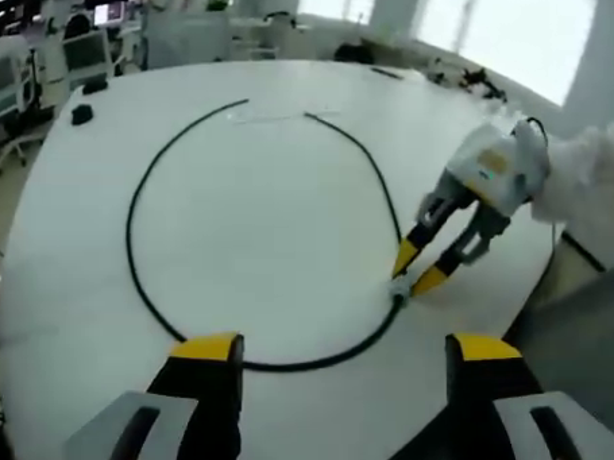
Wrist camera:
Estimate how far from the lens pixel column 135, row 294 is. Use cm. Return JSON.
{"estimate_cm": 24.7}
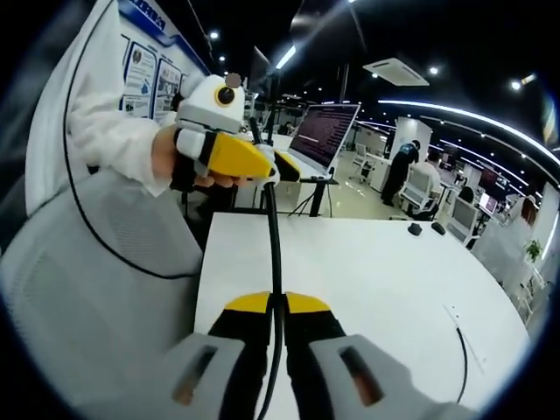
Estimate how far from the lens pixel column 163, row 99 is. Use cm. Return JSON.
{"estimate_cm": 190.5}
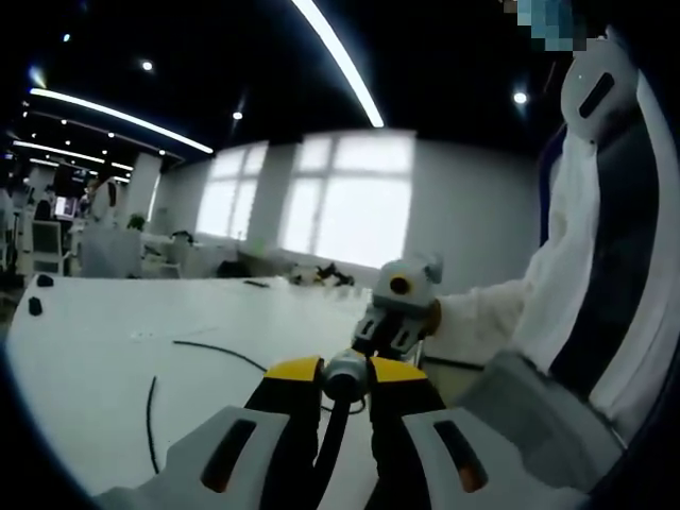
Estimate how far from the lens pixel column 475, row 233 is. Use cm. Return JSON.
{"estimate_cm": 207.3}
